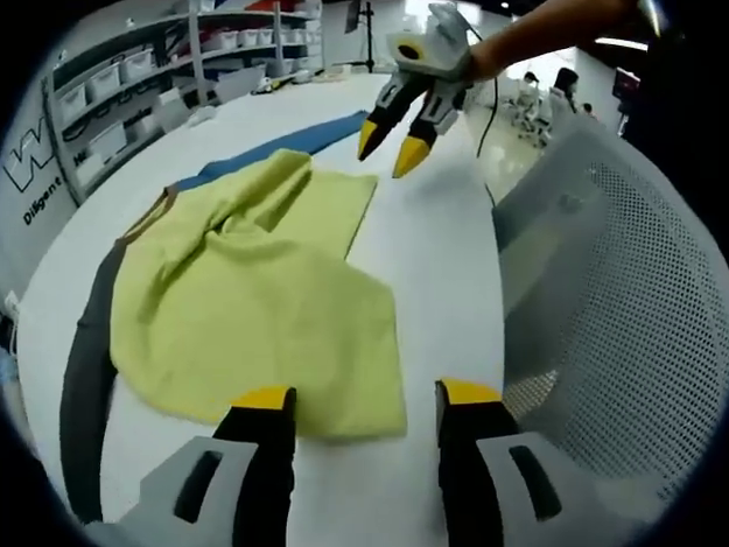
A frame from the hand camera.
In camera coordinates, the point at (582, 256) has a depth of 0.129 m.
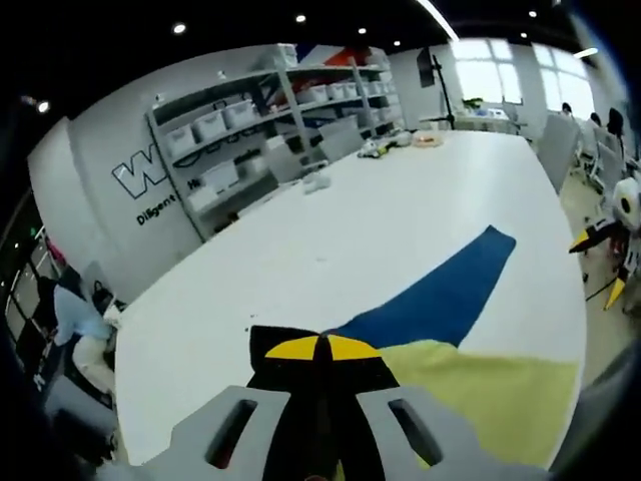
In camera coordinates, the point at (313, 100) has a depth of 2.392 m.
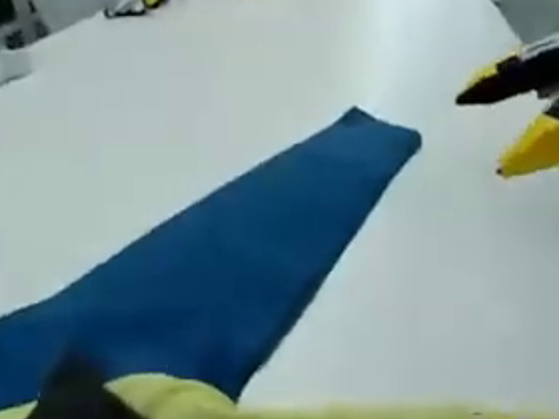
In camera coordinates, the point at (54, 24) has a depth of 1.096 m.
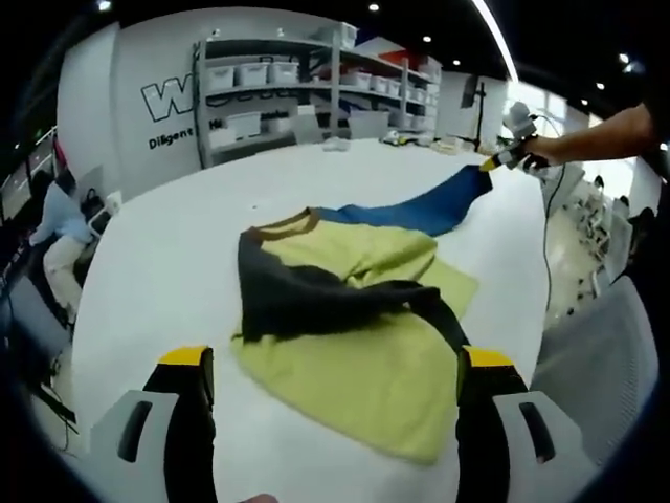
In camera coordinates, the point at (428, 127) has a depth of 3.995 m.
